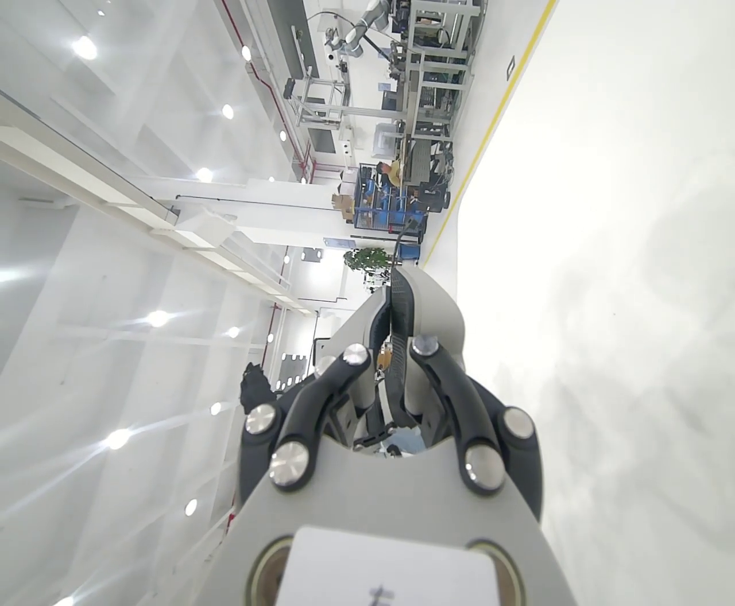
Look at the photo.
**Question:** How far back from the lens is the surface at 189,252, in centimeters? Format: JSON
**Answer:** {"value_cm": 464.1}

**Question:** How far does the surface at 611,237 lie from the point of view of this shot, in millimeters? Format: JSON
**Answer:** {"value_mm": 186}

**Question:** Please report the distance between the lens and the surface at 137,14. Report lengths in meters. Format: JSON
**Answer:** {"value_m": 3.466}

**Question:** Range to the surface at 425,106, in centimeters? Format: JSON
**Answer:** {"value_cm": 365.4}

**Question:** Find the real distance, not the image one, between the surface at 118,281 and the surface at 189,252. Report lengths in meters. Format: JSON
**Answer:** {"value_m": 1.195}

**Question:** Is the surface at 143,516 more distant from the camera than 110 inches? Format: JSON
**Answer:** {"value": true}

